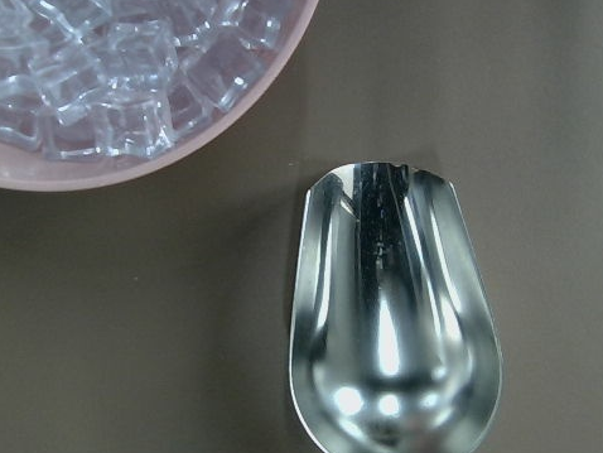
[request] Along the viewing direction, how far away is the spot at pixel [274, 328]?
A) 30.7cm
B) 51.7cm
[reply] A
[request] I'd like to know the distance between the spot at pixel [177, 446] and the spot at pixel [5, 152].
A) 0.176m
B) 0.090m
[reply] A
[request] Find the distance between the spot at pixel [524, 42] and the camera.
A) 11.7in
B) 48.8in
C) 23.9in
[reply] A
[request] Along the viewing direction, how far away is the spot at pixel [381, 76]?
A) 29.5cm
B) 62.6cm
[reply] A
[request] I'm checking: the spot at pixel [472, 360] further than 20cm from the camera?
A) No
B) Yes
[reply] B
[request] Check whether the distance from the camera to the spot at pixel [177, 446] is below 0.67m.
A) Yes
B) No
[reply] A
